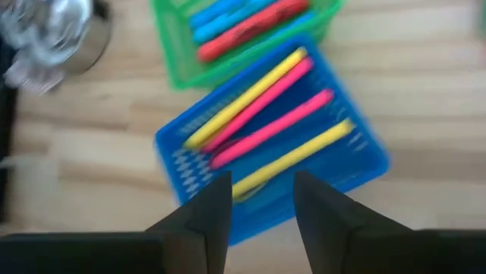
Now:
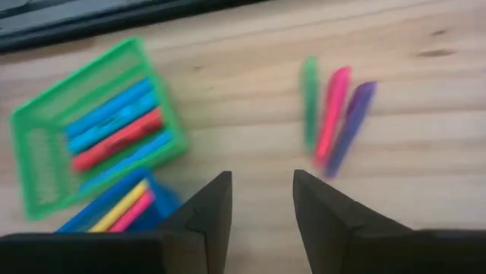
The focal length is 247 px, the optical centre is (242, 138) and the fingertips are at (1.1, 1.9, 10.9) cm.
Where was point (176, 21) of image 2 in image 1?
out of view
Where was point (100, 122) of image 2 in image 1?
[231, 9]
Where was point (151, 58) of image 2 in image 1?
out of view
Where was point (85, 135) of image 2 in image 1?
[213, 23]
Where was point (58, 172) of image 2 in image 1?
[188, 58]
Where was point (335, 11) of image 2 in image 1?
out of view
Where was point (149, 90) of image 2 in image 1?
out of view
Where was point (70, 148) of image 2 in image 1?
[196, 39]
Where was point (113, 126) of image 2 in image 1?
[244, 13]
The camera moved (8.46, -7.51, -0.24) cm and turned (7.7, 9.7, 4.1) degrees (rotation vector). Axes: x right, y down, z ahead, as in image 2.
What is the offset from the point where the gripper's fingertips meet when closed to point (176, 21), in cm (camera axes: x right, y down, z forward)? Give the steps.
In image 1: out of view, so can't triangulate
Depth ~ 28.0 cm
Right of the camera = (x - centre x) * depth / focal length = (176 - 242) * 28.0 / 247 = -7.5 cm
Down from the camera = (y - centre y) * depth / focal length = (21 - 138) * 28.0 / 247 = -13.3 cm
From the fingertips = (right, down, depth) - fingertips = (-7.5, -13.3, 28.0) - (1.1, 1.9, 10.9) = (-8.6, -15.2, 17.1) cm
Between the fingers? no
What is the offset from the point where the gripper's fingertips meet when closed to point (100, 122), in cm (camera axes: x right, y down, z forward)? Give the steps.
In image 1: (231, 9)
Lens distortion: small
Corrected for the turn = (231, 9) rotated by (-7.7, -9.7, -4.1) degrees = (182, 49)
Shift in x = 182 - 100 = 82 px
Pixels from centre = 182 - 242 = -60 px
Depth = (focal length * move right - pixels from centre * move ahead) / shift = (247 * 8.46 - (-60) * (-0.24)) / 82 = (2089.62 - 14.4) / 82 = 2075.22 / 82 = 25.3 cm
Right of the camera ~ -14.7 cm
Down from the camera ~ -1.6 cm
From the fingertips = (right, down, depth) - fingertips = (-14.7, -1.6, 25.3) - (1.1, 1.9, 10.9) = (-15.8, -3.5, 14.4) cm
Between the fingers? no
